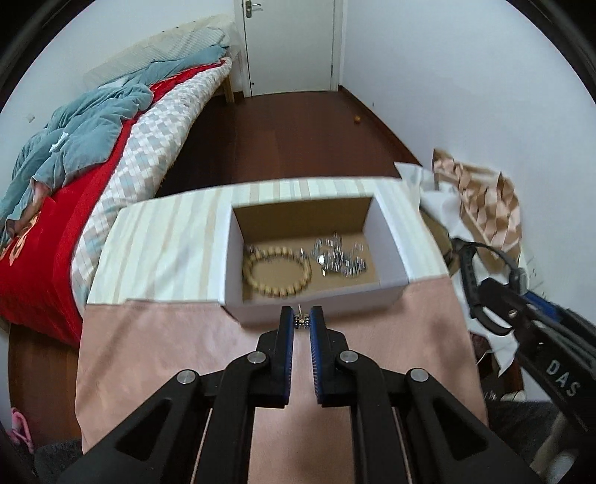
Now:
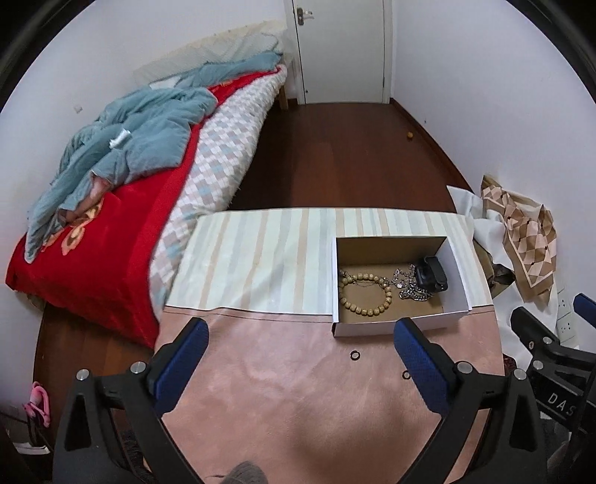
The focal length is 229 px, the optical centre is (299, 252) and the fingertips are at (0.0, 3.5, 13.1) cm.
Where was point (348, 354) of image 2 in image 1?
[256, 342]
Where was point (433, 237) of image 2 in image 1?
[356, 198]
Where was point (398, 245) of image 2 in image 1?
[314, 212]
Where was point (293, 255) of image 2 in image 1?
[200, 235]
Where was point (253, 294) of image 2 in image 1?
[157, 282]
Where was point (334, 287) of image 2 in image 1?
[225, 263]
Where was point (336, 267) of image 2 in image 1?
[235, 241]
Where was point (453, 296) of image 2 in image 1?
[389, 266]
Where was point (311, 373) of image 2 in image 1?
[218, 367]
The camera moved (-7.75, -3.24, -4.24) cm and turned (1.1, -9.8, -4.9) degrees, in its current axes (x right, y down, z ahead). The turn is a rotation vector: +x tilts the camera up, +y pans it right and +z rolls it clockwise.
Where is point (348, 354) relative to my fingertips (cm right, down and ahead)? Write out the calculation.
In image 1: (256, 342)
Lens distortion: too large to triangulate
Depth by eye ~ 28.2 cm
Right of the camera ~ 6.6 cm
Down from the camera ~ 13.7 cm
Offset = (right, down, depth) - fingertips = (6.6, 13.7, 28.2) - (0.0, 3.5, 13.1) = (6.6, 10.2, 15.1) cm
If I closed now, would that point be between the fingertips? no
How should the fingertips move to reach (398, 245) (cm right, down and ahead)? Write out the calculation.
In image 1: (314, 212)
Lens distortion: too large to triangulate
Depth by eye ~ 30.9 cm
Right of the camera ~ 14.2 cm
Down from the camera ~ -1.1 cm
Offset = (right, down, depth) - fingertips = (14.2, -1.1, 30.9) - (0.0, 3.5, 13.1) = (14.2, -4.6, 17.8) cm
If I closed now, would that point be between the fingertips? no
